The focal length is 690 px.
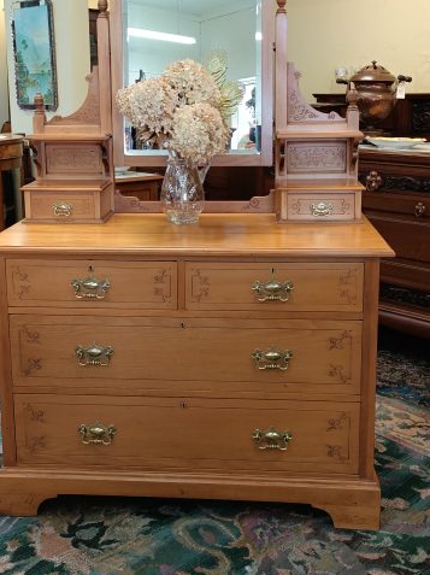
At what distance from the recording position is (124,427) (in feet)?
8.03

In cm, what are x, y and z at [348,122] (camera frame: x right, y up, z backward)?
(51, 63, -258)

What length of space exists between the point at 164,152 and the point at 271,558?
1491 millimetres

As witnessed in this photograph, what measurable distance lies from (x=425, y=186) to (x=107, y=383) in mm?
2041

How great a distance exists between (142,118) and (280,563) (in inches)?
60.8

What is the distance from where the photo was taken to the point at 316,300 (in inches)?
89.8

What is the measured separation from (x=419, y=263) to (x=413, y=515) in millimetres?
1507

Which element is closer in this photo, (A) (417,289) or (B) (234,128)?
(B) (234,128)

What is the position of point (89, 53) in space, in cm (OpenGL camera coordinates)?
(-92, 171, -486)

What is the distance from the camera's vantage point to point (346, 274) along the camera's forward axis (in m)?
2.25

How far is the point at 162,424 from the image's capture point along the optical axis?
244cm

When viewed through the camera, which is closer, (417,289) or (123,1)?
(123,1)

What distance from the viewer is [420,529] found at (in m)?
2.46

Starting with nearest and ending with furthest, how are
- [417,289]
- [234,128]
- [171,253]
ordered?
1. [171,253]
2. [234,128]
3. [417,289]

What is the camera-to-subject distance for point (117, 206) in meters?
2.78

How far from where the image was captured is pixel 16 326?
2.36 metres

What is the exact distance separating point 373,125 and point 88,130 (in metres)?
2.27

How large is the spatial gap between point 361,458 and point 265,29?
1607mm

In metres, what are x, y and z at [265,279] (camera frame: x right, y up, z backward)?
(0.17, 0.03, -2.28)

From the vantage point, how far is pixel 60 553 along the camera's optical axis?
7.65 feet

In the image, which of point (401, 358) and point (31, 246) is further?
point (401, 358)

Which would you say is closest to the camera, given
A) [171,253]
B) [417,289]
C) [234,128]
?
[171,253]

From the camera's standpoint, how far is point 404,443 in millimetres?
3029
